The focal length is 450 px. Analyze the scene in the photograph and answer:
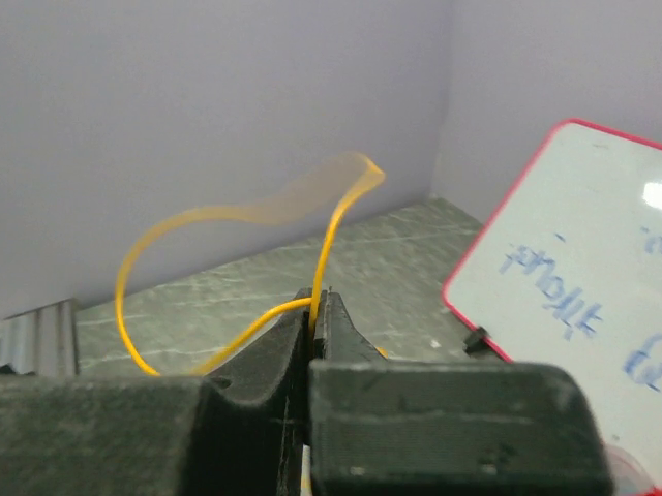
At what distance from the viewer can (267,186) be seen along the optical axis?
76.7 centimetres

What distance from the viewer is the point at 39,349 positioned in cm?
62.1

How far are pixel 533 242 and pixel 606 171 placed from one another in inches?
4.58

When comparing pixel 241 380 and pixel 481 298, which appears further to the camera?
pixel 481 298

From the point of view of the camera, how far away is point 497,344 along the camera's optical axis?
0.56 m

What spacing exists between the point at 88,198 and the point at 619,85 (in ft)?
2.40

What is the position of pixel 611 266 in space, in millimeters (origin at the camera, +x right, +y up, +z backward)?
(309, -20, -485)

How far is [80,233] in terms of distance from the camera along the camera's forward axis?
2.145 ft

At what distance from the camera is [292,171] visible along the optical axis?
2.540 feet

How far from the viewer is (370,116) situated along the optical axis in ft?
2.62

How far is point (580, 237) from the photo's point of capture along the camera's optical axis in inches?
20.48

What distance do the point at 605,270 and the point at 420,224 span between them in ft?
1.29

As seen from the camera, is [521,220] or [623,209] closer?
[623,209]

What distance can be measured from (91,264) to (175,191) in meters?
0.17

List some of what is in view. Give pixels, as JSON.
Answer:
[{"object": "yellow cable", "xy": [234, 212]}]

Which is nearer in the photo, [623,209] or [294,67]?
[623,209]

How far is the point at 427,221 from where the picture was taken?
2.830 ft

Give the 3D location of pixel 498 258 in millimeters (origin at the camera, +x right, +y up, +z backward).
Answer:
(222, -14, -593)
